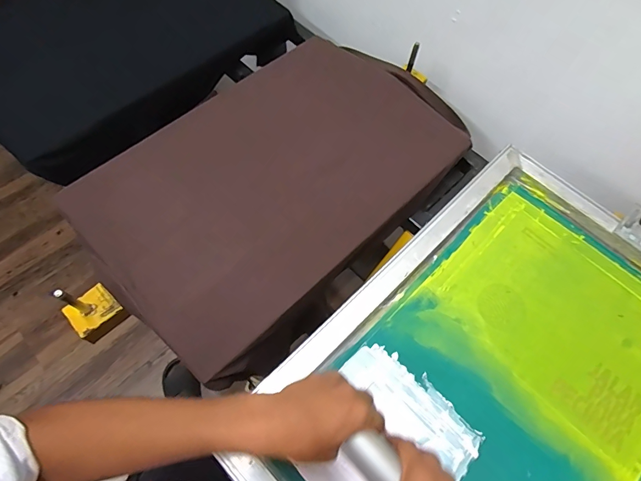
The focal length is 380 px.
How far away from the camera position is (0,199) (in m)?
1.568

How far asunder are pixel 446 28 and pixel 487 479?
2.727 ft

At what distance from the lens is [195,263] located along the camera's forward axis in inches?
21.90

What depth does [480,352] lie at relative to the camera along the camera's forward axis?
53.2 cm

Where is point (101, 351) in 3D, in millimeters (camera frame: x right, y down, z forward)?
(-768, 389, 1300)

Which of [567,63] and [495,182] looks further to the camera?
[567,63]

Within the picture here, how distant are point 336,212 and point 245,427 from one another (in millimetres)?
398

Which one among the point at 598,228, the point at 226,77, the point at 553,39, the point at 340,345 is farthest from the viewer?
the point at 226,77

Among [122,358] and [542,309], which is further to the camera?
[122,358]

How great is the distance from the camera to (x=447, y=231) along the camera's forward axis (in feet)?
1.934

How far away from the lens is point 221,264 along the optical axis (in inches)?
22.21

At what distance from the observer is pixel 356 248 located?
1.970 feet

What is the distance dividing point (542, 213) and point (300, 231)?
0.405 metres

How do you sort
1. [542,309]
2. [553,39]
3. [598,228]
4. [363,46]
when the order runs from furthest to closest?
[363,46] > [553,39] > [598,228] > [542,309]

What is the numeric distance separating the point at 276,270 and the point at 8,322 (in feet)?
4.304

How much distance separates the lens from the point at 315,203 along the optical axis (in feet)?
2.090

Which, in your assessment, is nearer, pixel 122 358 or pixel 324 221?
pixel 324 221

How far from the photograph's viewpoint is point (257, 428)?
30.6cm

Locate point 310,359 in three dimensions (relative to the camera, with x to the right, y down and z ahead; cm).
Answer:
(-1.3, 15.6, 49.0)

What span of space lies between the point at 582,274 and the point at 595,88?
1.267 feet

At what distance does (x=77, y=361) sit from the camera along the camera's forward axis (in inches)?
50.54

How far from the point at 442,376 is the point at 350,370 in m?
0.128

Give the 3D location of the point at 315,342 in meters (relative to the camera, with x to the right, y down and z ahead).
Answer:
(-0.007, 0.136, 0.501)
